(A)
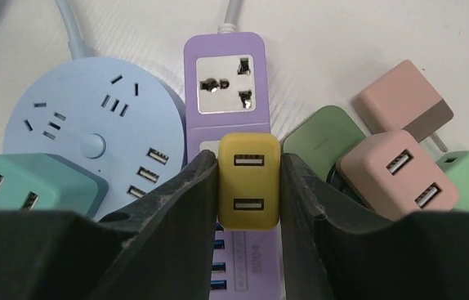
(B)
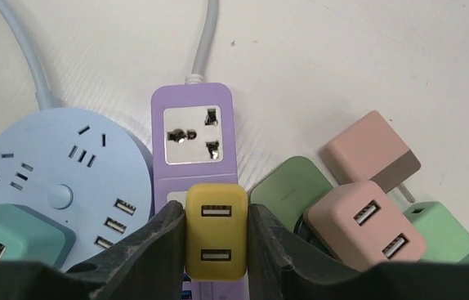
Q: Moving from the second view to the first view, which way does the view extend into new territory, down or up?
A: down
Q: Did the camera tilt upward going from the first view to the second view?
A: yes
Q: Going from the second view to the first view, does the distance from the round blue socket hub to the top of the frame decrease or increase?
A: decrease
